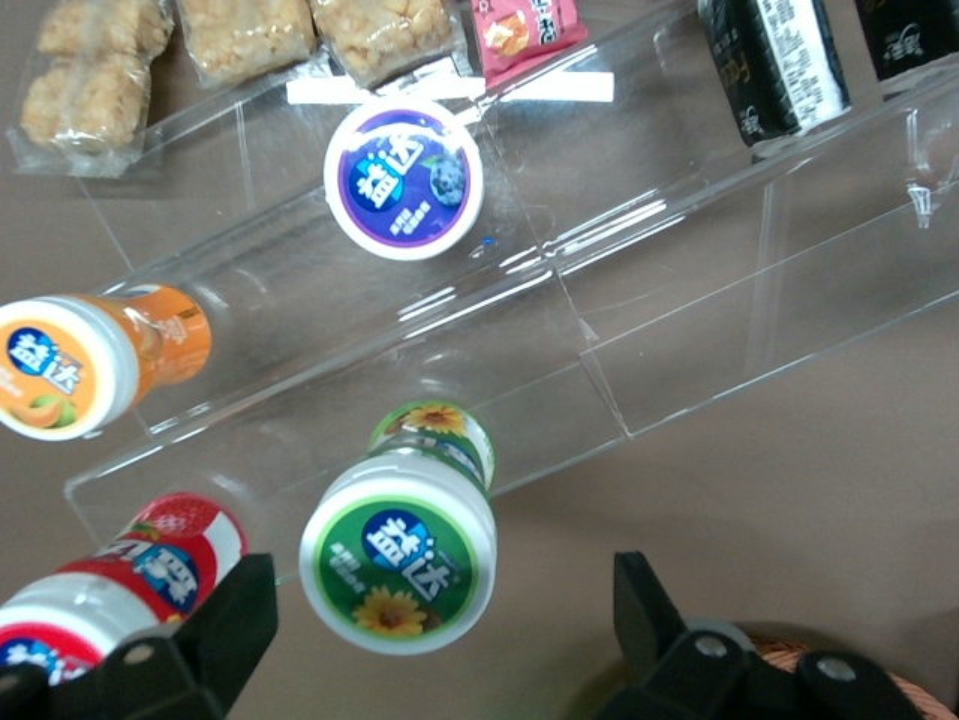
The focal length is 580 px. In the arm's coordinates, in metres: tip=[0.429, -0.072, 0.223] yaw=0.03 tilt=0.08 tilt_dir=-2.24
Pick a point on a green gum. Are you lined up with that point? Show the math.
Green gum: pixel (402, 546)
Going straight down, the gripper lands at: (450, 555)
Error right in the picture ≈ -0.013 m
Error up in the picture ≈ 0.002 m
Picture right, in the arm's axes = (cos(yaw), sin(yaw)) = (cos(0.03), sin(0.03)) = (1.000, 0.030)
Picture up, in the arm's axes = (-sin(yaw), cos(yaw)) = (-0.030, 1.000)
Move = error right · picture right + error up · picture up = -0.013 · (1.000, 0.030) + 0.002 · (-0.030, 1.000) = (-0.013, 0.002) m
Target = tip + move = (0.429, -0.072) + (-0.013, 0.002) = (0.416, -0.070) m
Distance to move = √((-0.013)² + 0.002²) = 0.013 m
Lined up (within 0.02 m)? 0.013 < 0.02, so yes
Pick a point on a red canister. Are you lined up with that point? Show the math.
Red canister: pixel (128, 591)
Going straight down, the gripper lands at: (450, 555)
Error right in the picture ≈ -0.107 m
Error up in the picture ≈ -0.023 m
Picture right, in the arm's axes = (cos(yaw), sin(yaw)) = (cos(0.03), sin(0.03)) = (1.000, 0.030)
Picture up, in the arm's axes = (-sin(yaw), cos(yaw)) = (-0.030, 1.000)
Move = error right · picture right + error up · picture up = -0.107 · (1.000, 0.030) + (-0.023) · (-0.030, 1.000) = (-0.106, -0.026) m
Target = tip + move = (0.429, -0.072) + (-0.106, -0.026) = (0.323, -0.098) m
Distance to move = √((-0.106)² + (-0.026)²) = 0.109 m
Lined up (within 0.02 m)? 0.109 ≥ 0.02, so no
